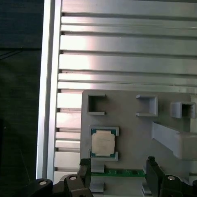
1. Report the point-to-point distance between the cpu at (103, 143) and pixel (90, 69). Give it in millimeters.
150
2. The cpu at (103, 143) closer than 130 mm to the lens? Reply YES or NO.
NO
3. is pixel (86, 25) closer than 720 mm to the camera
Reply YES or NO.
YES
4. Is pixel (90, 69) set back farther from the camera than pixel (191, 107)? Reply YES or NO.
YES
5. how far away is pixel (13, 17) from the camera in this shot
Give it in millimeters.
1292
